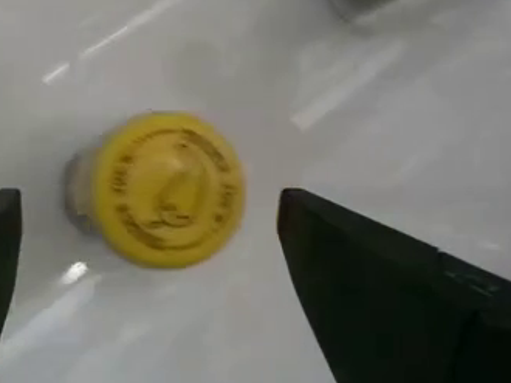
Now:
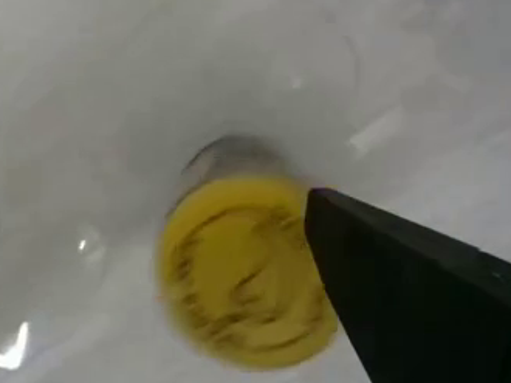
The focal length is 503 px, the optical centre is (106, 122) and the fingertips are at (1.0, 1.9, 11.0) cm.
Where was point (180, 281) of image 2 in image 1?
[115, 193]
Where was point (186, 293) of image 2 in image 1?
[119, 203]
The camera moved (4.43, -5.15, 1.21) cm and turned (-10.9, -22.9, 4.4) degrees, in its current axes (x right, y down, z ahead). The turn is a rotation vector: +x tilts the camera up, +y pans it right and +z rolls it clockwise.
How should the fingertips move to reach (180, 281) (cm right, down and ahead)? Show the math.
Same point in image 1: (115, 193)
Lens distortion: small
Corrected for the turn = (115, 193) rotated by (10.9, 22.9, -4.4) degrees = (331, 88)
Shift in y = 88 - 281 = -193 px
Pixels from centre = 88 - 122 = -34 px
Depth = (focal length · move down - pixels from centre · move ahead) / shift = (503 · (-5.15) - (-34) · 1.21) / (-193) = (-2590.45 - (-41.14)) / (-193) = -2549.31 / (-193) = 13.2 cm
Right of the camera = (x - centre x) · depth / focal length = (180 - 106) · 13.2 / 503 = 1.9 cm
Down from the camera = (y - centre y) · depth / focal length = (281 - 122) · 13.2 / 503 = 4.2 cm
From the fingertips = (right, down, depth) - fingertips = (1.9, 4.2, 13.2) - (1.0, 1.9, 11.0) = (0.9, 2.3, 2.2) cm
If I closed now, would that point be between the fingertips? no
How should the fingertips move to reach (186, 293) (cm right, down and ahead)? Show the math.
Same point in image 1: (119, 203)
Lens distortion: small
Corrected for the turn = (119, 203) rotated by (10.9, 22.9, -4.4) degrees = (336, 99)
Shift in y = 99 - 293 = -194 px
Pixels from centre = 99 - 122 = -23 px
Depth = (focal length · move down - pixels from centre · move ahead) / shift = (503 · (-5.15) - (-23) · 1.21) / (-194) = (-2590.45 - (-27.83)) / (-194) = -2562.62 / (-194) = 13.2 cm
Right of the camera = (x - centre x) · depth / focal length = (186 - 106) · 13.2 / 503 = 2.1 cm
Down from the camera = (y - centre y) · depth / focal length = (293 - 122) · 13.2 / 503 = 4.5 cm
From the fingertips = (right, down, depth) - fingertips = (2.1, 4.5, 13.2) - (1.0, 1.9, 11.0) = (1.1, 2.6, 2.2) cm
If I closed now, would that point be between the fingertips? no
